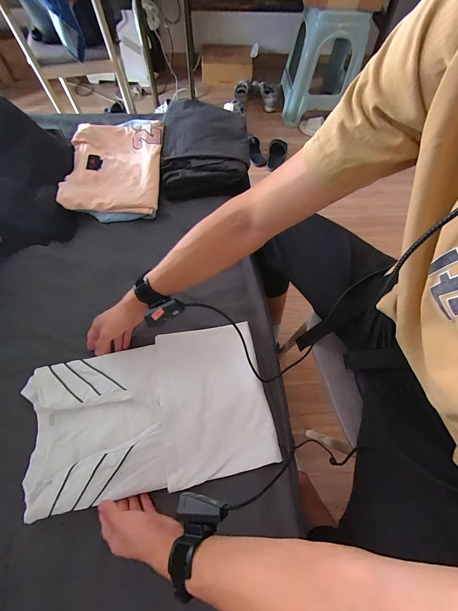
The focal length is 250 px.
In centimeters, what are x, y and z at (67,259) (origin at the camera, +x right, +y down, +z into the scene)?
(-40.5, -11.5, 61.6)

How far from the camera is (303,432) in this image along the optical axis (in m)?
0.88

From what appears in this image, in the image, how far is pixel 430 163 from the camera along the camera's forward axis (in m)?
0.20

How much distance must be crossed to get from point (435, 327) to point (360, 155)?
0.19 m

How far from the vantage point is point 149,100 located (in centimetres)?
168.9

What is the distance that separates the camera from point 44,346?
0.54 m

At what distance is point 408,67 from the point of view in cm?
18.8

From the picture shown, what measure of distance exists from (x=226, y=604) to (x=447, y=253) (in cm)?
40.8

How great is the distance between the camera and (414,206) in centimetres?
22.8

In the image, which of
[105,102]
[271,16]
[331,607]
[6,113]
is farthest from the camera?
[105,102]

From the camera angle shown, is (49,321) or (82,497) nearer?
(82,497)

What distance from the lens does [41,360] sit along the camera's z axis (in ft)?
1.75

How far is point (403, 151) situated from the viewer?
0.23m

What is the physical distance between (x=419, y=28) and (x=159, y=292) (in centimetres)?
41.3

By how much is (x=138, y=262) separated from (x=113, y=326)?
20.5cm

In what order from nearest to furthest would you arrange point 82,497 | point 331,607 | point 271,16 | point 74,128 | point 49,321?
point 331,607 < point 82,497 < point 49,321 < point 74,128 < point 271,16

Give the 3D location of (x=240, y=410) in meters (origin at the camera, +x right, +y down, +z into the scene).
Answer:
(0.024, 0.214, 0.503)

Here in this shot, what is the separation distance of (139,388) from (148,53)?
1816 mm

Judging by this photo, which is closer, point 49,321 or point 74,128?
point 49,321

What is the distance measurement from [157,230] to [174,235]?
4.8cm

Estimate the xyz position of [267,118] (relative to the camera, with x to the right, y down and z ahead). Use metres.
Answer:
(0.239, -1.164, 1.532)

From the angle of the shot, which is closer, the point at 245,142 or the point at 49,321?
the point at 49,321

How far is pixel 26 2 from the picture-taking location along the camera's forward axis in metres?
0.94
